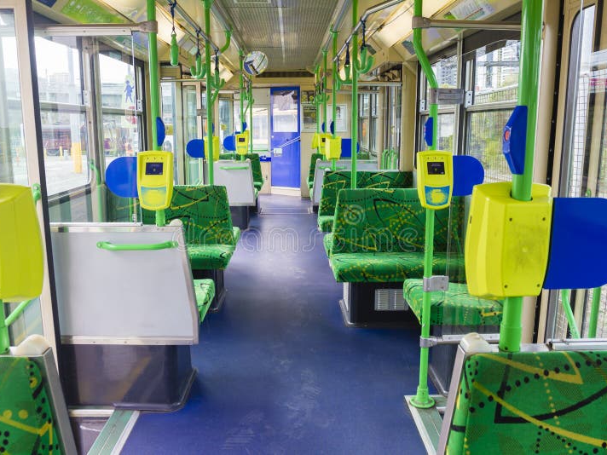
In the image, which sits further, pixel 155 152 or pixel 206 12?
pixel 206 12

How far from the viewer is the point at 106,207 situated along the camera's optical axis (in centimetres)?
359

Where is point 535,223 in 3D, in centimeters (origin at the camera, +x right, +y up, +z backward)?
(50, 1, -117)

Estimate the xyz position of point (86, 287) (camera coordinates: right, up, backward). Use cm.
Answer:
(-111, -31, -277)

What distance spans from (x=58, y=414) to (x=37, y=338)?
0.19 meters

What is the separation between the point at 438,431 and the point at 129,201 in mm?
2141

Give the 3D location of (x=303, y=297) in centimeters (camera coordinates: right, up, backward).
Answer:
(0, -64, -490)

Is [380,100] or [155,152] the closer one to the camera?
[155,152]

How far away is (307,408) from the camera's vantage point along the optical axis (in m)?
2.95

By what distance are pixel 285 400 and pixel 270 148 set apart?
1012cm

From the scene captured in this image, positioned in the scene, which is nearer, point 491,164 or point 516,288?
point 516,288

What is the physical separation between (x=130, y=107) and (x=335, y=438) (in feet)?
11.1

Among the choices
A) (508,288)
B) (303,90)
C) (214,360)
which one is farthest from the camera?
(303,90)

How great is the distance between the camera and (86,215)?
11.6 feet

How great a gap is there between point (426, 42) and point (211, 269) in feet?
9.56

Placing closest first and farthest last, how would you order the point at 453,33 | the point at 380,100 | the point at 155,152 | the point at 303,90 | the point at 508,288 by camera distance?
the point at 508,288 → the point at 155,152 → the point at 453,33 → the point at 380,100 → the point at 303,90

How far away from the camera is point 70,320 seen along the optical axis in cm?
282

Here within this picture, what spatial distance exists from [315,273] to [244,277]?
0.75 metres

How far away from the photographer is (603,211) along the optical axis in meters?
1.24

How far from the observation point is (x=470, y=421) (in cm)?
119

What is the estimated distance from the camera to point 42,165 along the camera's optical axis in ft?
8.13

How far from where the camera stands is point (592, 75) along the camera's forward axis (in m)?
2.44

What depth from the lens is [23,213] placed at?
1.24 metres
